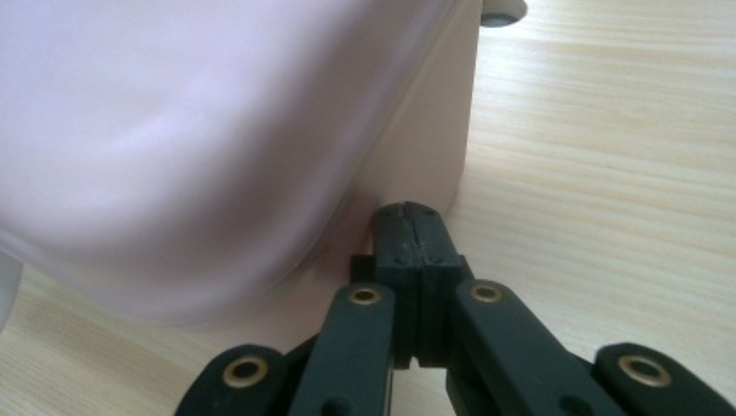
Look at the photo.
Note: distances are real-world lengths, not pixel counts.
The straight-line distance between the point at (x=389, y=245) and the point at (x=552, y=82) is 218 mm.
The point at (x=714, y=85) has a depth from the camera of 223 mm.
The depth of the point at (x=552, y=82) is 246 mm.
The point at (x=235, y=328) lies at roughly 85 mm from the camera.
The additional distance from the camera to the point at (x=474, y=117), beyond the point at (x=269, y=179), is 169 mm.
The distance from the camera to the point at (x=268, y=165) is 72 mm.
